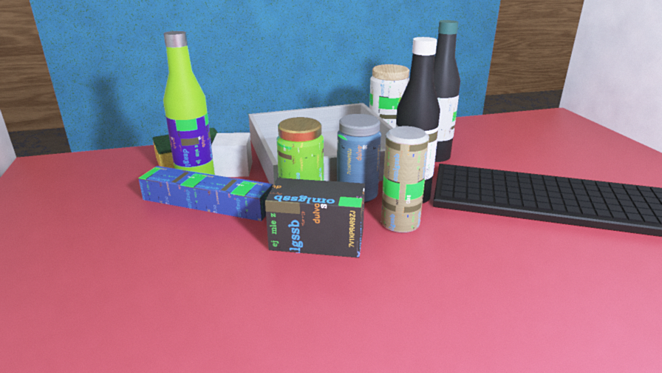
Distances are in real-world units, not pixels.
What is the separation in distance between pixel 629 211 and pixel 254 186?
0.519 m

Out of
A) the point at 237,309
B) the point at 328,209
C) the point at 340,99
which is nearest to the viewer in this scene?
the point at 237,309

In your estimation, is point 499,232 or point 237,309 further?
point 499,232

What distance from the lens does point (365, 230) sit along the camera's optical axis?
2.073ft

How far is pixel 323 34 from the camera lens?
48.30 inches

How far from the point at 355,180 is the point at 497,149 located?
1.151 feet

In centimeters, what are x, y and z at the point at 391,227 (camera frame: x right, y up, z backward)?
(8.0, -5.4, -62.3)

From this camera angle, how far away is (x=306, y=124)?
0.604 metres

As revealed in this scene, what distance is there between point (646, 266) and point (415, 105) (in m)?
0.341

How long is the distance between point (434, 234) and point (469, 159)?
0.870ft

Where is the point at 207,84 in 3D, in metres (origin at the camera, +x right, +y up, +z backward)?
(-0.318, 0.261, -1.210)

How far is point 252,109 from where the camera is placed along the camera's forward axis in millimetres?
1270

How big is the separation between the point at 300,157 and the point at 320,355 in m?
0.250

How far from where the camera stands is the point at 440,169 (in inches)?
30.17

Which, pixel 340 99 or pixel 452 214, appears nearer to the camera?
pixel 452 214

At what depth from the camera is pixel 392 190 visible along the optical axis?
1.962 ft

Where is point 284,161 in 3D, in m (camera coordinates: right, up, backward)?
(-0.059, 0.032, -0.605)

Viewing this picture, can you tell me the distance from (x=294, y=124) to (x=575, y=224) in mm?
404

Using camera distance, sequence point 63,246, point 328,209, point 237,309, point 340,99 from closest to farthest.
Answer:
1. point 237,309
2. point 328,209
3. point 63,246
4. point 340,99

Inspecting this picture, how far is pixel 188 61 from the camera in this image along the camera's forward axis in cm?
66.3

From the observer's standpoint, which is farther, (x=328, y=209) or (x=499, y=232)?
(x=499, y=232)

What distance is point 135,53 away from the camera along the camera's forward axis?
1134mm

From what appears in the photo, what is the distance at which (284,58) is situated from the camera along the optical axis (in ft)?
4.034
